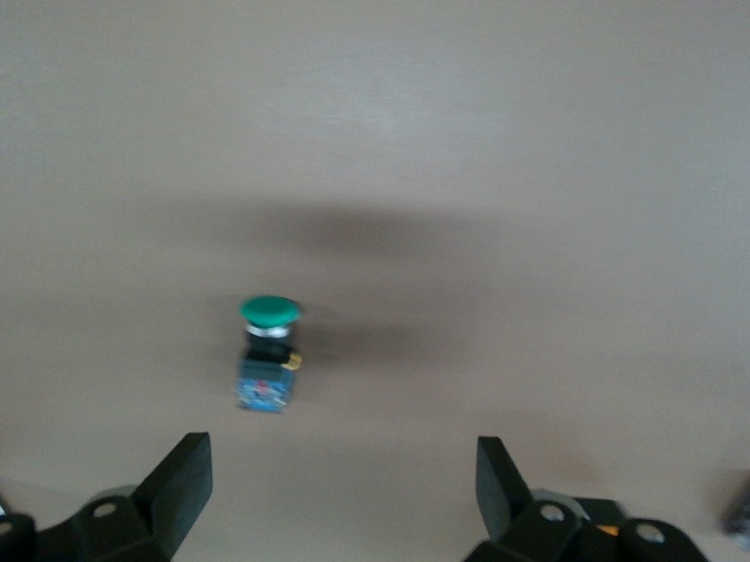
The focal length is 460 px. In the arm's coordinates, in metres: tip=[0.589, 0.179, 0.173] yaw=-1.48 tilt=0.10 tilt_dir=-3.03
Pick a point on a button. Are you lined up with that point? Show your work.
Button: at (271, 313)
Going straight down, the gripper lands at: (360, 312)
Offset right in the image ≈ -0.060 m
Offset up in the image ≈ 0.007 m
Image right, in the arm's axes = (cos(yaw), sin(yaw)) = (cos(-1.48), sin(-1.48)) = (0.091, -0.996)
Image up, in the arm's axes = (-sin(yaw), cos(yaw)) = (0.996, 0.091)
Move = offset right × image right + offset up × image up = -0.060 × (0.091, -0.996) + 0.007 × (0.996, 0.091) = (0.002, 0.060) m
New position = tip + move = (0.589, 0.179) + (0.002, 0.060) = (0.591, 0.239) m
Distance to move = √(0.002² + 0.060²) = 0.060 m
Lined up (within 0.02 m)? 0.060 ≥ 0.02, so no
